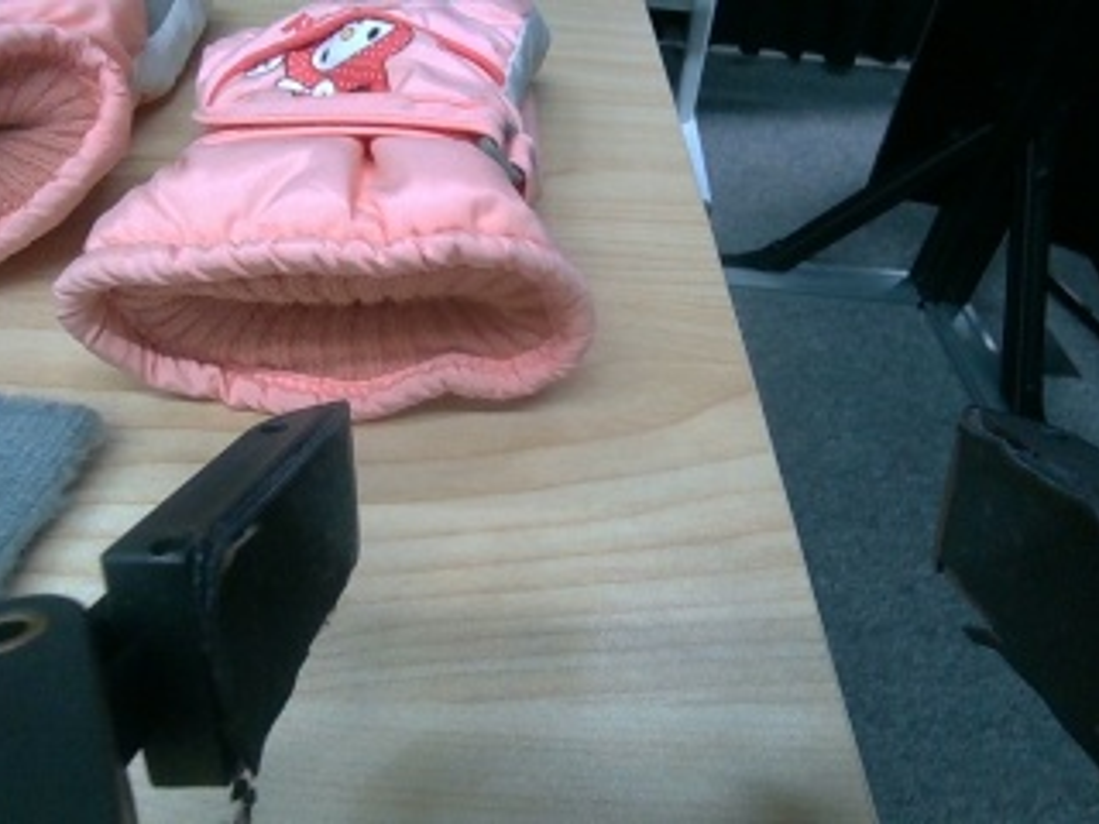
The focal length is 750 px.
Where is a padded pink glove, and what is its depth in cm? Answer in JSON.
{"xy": [327, 266], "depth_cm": 13.2}
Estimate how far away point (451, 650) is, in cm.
12.8
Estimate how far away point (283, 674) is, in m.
0.073
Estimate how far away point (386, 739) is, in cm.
11.7
